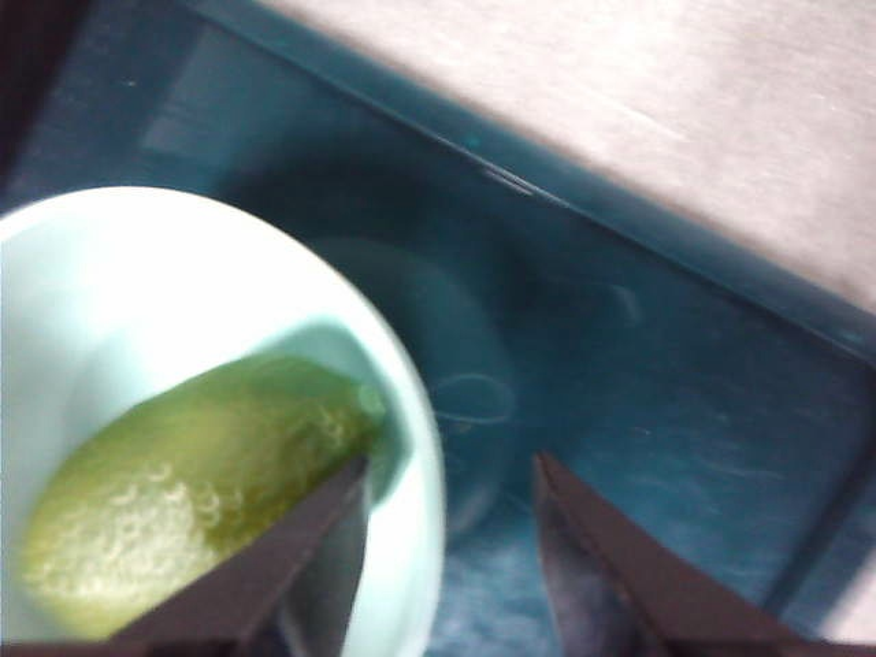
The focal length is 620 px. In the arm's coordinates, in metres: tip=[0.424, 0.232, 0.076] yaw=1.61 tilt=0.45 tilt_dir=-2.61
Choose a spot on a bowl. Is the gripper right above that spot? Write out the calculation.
Bowl: at (138, 288)
Where the gripper would land: (453, 475)
Error right in the picture ≈ -0.076 m
Error up in the picture ≈ 0.038 m
Picture right, in the arm's axes = (cos(yaw), sin(yaw)) = (cos(1.61), sin(1.61)) = (-0.039, 0.999)
Picture up, in the arm's axes = (-sin(yaw), cos(yaw)) = (-0.999, -0.039)
Move = error right × picture right + error up × picture up = -0.076 × (-0.039, 0.999) + 0.038 × (-0.999, -0.039) = (-0.035, -0.077) m
New position = tip + move = (0.424, 0.232) + (-0.035, -0.077) = (0.389, 0.155) m
Distance to move = √((-0.035)² + (-0.077)²) = 0.085 m
Lined up (within 0.02 m)? 0.085 ≥ 0.02, so no
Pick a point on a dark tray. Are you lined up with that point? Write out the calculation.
Dark tray: at (576, 322)
Where the gripper would land: (453, 475)
Error right in the picture ≈ 0.023 m
Error up in the picture ≈ 0.031 m
Picture right, in the arm's axes = (cos(yaw), sin(yaw)) = (cos(1.61), sin(1.61)) = (-0.039, 0.999)
Picture up, in the arm's axes = (-sin(yaw), cos(yaw)) = (-0.999, -0.039)
Move = error right × picture right + error up × picture up = 0.023 × (-0.039, 0.999) + 0.031 × (-0.999, -0.039) = (-0.032, 0.022) m
New position = tip + move = (0.424, 0.232) + (-0.032, 0.022) = (0.392, 0.254) m
Distance to move = √((-0.032)² + 0.022²) = 0.039 m
Lined up (within 0.02 m)? 0.039 ≥ 0.02, so no
